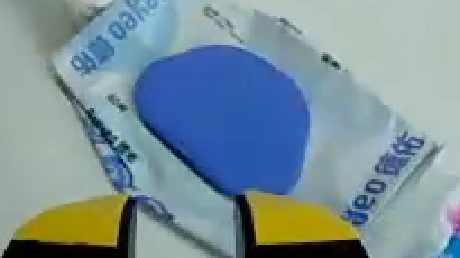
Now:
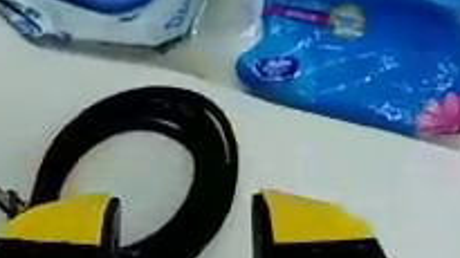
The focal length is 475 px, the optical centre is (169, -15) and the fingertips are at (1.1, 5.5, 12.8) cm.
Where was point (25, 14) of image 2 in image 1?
[118, 150]
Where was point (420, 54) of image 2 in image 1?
out of view
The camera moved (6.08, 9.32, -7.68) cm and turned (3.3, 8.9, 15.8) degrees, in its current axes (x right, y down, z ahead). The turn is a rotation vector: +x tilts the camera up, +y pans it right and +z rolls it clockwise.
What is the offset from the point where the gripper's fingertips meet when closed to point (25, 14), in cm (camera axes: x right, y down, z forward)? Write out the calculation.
In image 1: (118, 150)
Lens distortion: small
Corrected for the turn = (118, 150) rotated by (-3.3, -8.9, -15.8) degrees = (94, 204)
Shift in y = 204 - 14 = 190 px
Pixels from centre = 204 - (-15) = 219 px
Depth = (focal length * move down - pixels from centre * move ahead) / shift = (475 * 9.32 - 219 * (-7.68)) / 190 = (4427 - (-1681.92)) / 190 = 6108.92 / 190 = 32.2 cm
Right of the camera: about -10.1 cm
Down from the camera: about 2.0 cm
From the fingertips = (right, down, depth) - fingertips = (-10.1, 2.0, 32.2) - (1.1, 5.5, 12.8) = (-11.2, -3.5, 19.4) cm
Would closing now pinch that exact spot? no
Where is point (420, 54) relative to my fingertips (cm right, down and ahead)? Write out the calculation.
In image 1: out of view, so can't triangulate
Estimated depth: about 20.1 cm
Right of the camera: about 11.9 cm
Down from the camera: about 3.3 cm
From the fingertips = (right, down, depth) - fingertips = (11.9, 3.3, 20.1) - (1.1, 5.5, 12.8) = (10.8, -2.2, 7.3) cm
Would closing now pinch that exact spot? no
